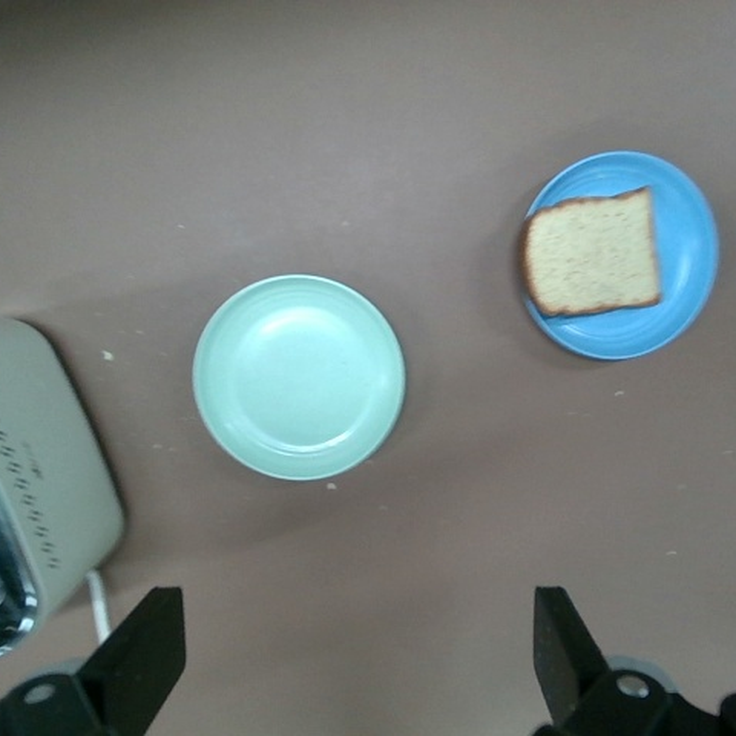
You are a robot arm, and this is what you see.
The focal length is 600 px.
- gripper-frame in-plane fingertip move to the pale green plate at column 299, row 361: 9 centimetres to the left, 4 centimetres up
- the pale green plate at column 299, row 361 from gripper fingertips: 44 centimetres
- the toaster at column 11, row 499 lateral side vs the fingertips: Left
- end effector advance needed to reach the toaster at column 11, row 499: 26 centimetres
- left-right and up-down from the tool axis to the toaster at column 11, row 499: 27 centimetres to the left, 5 centimetres down
